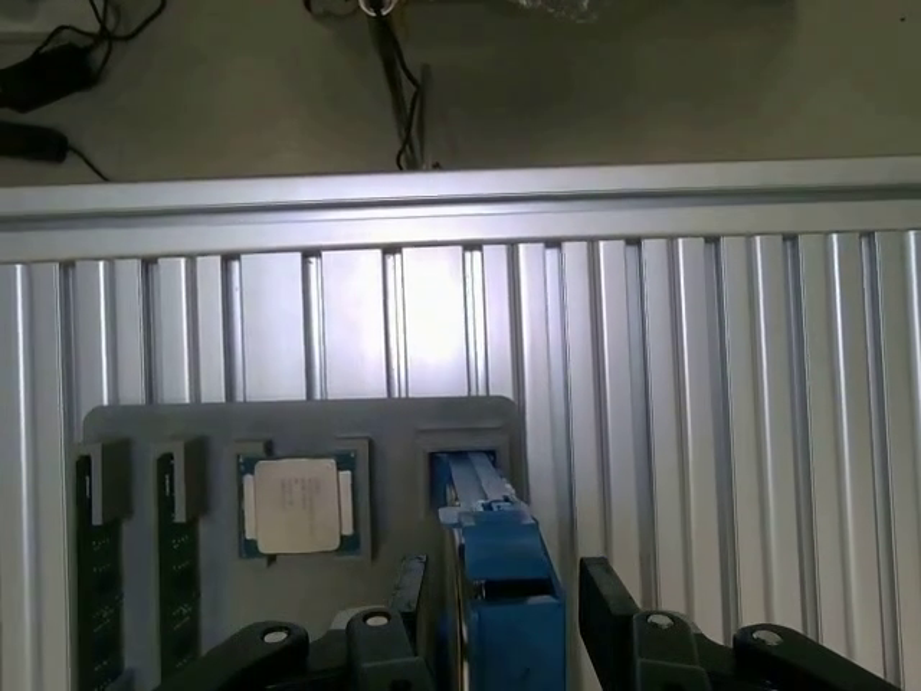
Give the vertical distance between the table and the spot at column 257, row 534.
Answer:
Its height is 2.0 centimetres.
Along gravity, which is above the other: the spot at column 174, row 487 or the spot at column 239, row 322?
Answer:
The spot at column 174, row 487 is higher.
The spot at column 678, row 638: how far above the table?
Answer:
It's 18.5 centimetres up.
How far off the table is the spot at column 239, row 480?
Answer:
It's 1.6 centimetres up.
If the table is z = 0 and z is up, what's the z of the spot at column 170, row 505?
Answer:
Its height is 2.8 centimetres.
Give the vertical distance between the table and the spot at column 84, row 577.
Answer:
It's 2.8 centimetres up.
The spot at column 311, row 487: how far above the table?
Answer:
Its height is 2.1 centimetres.
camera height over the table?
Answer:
The camera is at 27.7 centimetres.
